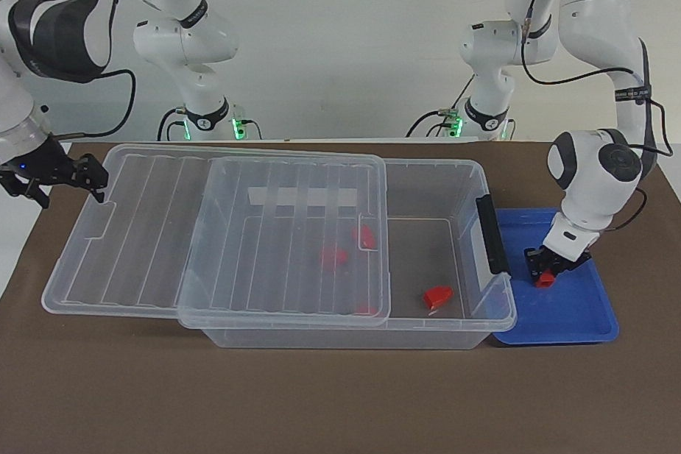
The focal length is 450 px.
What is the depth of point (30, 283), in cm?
97.1
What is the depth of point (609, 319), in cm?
93.2
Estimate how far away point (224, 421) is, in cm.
82.3
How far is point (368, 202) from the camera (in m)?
0.90
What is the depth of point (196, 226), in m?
0.86
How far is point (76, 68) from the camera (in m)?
0.58
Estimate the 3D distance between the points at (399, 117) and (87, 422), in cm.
160.3
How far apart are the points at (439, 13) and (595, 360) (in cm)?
126.9
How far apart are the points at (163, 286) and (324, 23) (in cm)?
121.1
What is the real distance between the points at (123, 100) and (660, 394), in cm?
198.8
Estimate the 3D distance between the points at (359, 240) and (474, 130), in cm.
68.4
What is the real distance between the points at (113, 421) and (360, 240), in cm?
55.7
